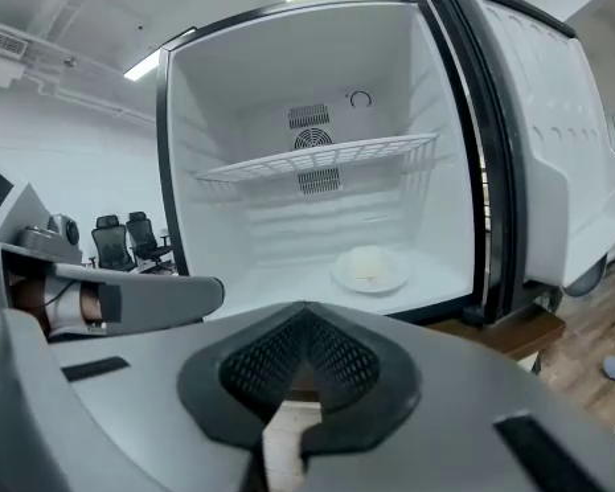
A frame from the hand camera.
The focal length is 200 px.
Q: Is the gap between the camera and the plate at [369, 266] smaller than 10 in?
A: no
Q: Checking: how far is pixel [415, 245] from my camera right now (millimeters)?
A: It's about 375 mm away.
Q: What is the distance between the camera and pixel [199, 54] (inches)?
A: Approximately 7.6 in.
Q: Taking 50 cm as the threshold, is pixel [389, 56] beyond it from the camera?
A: no
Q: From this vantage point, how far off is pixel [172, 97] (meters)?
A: Pixel [172, 97] sits about 0.201 m away.
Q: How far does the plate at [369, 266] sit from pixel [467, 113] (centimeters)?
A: It's about 26.5 cm.
